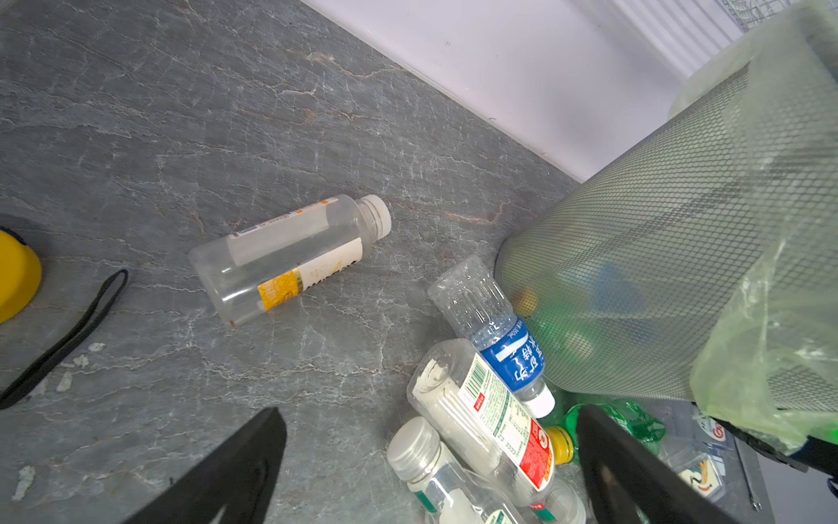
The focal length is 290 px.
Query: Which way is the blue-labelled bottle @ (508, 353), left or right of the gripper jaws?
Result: Right.
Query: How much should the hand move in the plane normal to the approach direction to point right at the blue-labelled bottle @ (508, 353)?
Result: 8.0 cm right; 10.9 cm down.
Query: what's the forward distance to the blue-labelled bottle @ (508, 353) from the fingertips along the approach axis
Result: About 14.4 cm.
